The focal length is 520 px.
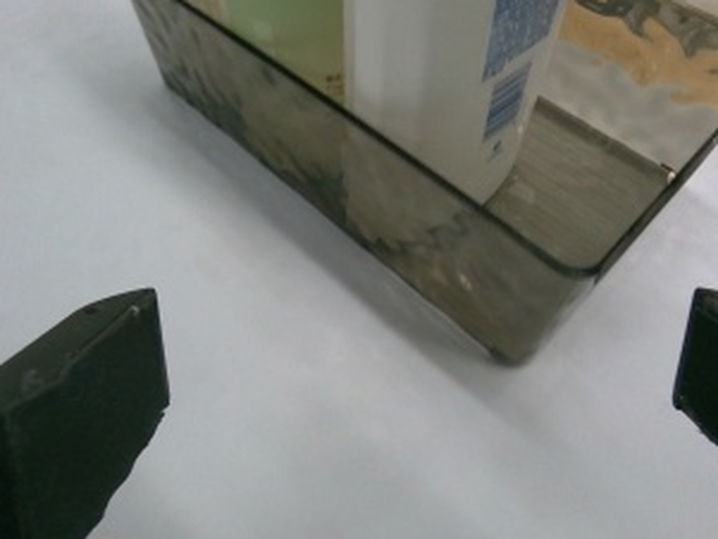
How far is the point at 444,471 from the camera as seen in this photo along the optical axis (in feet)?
0.627

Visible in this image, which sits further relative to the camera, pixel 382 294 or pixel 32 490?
pixel 382 294

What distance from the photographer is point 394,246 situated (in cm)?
21.8

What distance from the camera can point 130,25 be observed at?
33.8cm

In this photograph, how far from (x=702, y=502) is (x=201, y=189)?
25.4 cm

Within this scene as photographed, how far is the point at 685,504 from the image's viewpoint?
0.184 meters

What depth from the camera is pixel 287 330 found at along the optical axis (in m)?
0.222

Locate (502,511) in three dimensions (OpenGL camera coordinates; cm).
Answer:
(5.2, -8.7, -18.4)

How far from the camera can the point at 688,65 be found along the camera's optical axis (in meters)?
0.233

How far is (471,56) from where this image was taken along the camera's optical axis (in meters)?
0.164

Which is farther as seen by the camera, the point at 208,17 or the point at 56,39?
the point at 56,39

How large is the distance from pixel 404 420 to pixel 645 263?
0.137 metres

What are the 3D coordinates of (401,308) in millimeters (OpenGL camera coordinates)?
(19, -17, -227)

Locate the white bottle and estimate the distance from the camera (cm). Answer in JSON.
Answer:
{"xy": [442, 70], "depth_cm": 16.4}

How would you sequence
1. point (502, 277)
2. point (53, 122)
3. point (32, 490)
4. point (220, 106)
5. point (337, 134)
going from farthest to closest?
point (53, 122) > point (220, 106) > point (337, 134) > point (502, 277) > point (32, 490)

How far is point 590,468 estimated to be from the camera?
19.1cm

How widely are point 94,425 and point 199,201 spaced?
0.203 meters
